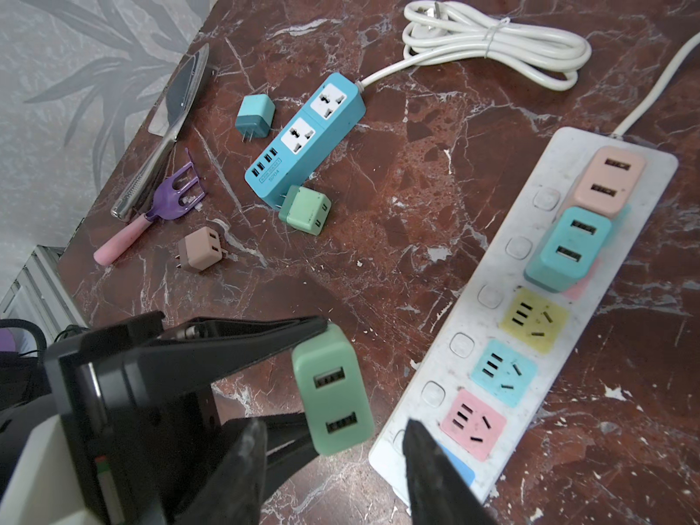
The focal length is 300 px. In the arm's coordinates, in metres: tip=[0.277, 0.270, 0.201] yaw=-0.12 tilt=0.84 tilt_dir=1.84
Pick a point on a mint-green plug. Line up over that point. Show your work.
Mint-green plug: pixel (334, 390)
Going straight down, the gripper lands at: (354, 418)
Offset right in the picture ≈ -0.006 m
Offset up in the picture ≈ 0.010 m
Picture right, in the arm's axes = (cos(yaw), sin(yaw)) = (cos(-0.12), sin(-0.12)) = (0.993, -0.120)
Picture up, in the arm's axes = (-sin(yaw), cos(yaw)) = (0.120, 0.993)
Move = offset right · picture right + offset up · picture up = -0.006 · (0.993, -0.120) + 0.010 · (0.120, 0.993) = (-0.005, 0.011) m
Goal = tip + move = (0.277, 0.270) + (-0.005, 0.011) = (0.272, 0.281) m
Length of the move = √((-0.005)² + 0.011²) = 0.012 m
Lined up before the move (within 0.02 m)? 0.012 < 0.02, so yes
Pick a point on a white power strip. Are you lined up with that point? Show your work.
White power strip: pixel (526, 291)
Going straight down, the gripper lands at: (354, 418)
Offset right in the picture ≈ 0.095 m
Offset up in the picture ≈ 0.067 m
Picture right, in the arm's axes = (cos(yaw), sin(yaw)) = (cos(-0.12), sin(-0.12)) = (0.993, -0.120)
Picture up, in the arm's axes = (-sin(yaw), cos(yaw)) = (0.120, 0.993)
Move = offset right · picture right + offset up · picture up = 0.095 · (0.993, -0.120) + 0.067 · (0.120, 0.993) = (0.102, 0.055) m
Goal = tip + move = (0.277, 0.270) + (0.102, 0.055) = (0.379, 0.325) m
Length of the move = √(0.102² + 0.055²) = 0.116 m
Lined up (within 0.02 m)? 0.116 ≥ 0.02, so no
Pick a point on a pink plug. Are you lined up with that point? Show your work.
Pink plug: pixel (608, 182)
Going straight down, the gripper lands at: (354, 418)
Offset right in the picture ≈ 0.138 m
Offset up in the picture ≈ 0.117 m
Picture right, in the arm's axes = (cos(yaw), sin(yaw)) = (cos(-0.12), sin(-0.12)) = (0.993, -0.120)
Picture up, in the arm's axes = (-sin(yaw), cos(yaw)) = (0.120, 0.993)
Move = offset right · picture right + offset up · picture up = 0.138 · (0.993, -0.120) + 0.117 · (0.120, 0.993) = (0.151, 0.100) m
Goal = tip + move = (0.277, 0.270) + (0.151, 0.100) = (0.428, 0.370) m
Length of the move = √(0.151² + 0.100²) = 0.181 m
Lined up (within 0.02 m)? 0.181 ≥ 0.02, so no
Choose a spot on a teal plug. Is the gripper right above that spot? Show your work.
Teal plug: pixel (568, 247)
Going straight down, the gripper lands at: (354, 418)
Offset right in the picture ≈ 0.111 m
Offset up in the picture ≈ 0.082 m
Picture right, in the arm's axes = (cos(yaw), sin(yaw)) = (cos(-0.12), sin(-0.12)) = (0.993, -0.120)
Picture up, in the arm's axes = (-sin(yaw), cos(yaw)) = (0.120, 0.993)
Move = offset right · picture right + offset up · picture up = 0.111 · (0.993, -0.120) + 0.082 · (0.120, 0.993) = (0.120, 0.068) m
Goal = tip + move = (0.277, 0.270) + (0.120, 0.068) = (0.397, 0.338) m
Length of the move = √(0.120² + 0.068²) = 0.138 m
Lined up (within 0.02 m)? 0.138 ≥ 0.02, so no
